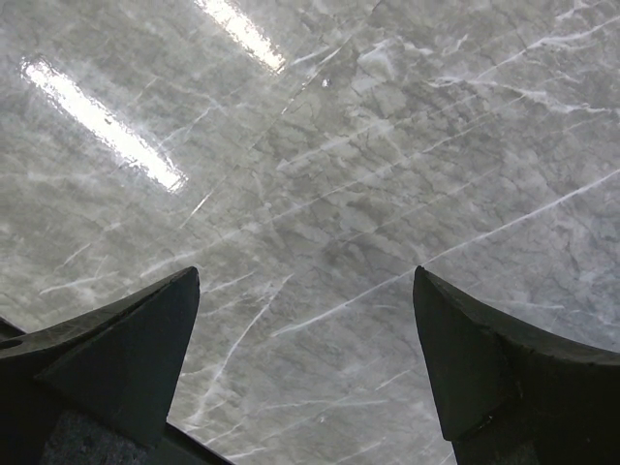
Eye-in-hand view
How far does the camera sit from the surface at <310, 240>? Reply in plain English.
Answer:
The range from the camera to the surface at <310, 240> is 25.8 cm.
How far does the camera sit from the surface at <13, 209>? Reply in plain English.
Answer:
The range from the camera to the surface at <13, 209> is 23.3 cm.
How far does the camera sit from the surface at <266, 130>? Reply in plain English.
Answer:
The range from the camera to the surface at <266, 130> is 23.7 cm.
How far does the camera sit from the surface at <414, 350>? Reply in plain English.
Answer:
The range from the camera to the surface at <414, 350> is 28.8 cm.
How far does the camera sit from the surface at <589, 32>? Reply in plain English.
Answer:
The range from the camera to the surface at <589, 32> is 24.3 cm.
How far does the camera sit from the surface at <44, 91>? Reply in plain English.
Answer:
The range from the camera to the surface at <44, 91> is 21.8 cm.
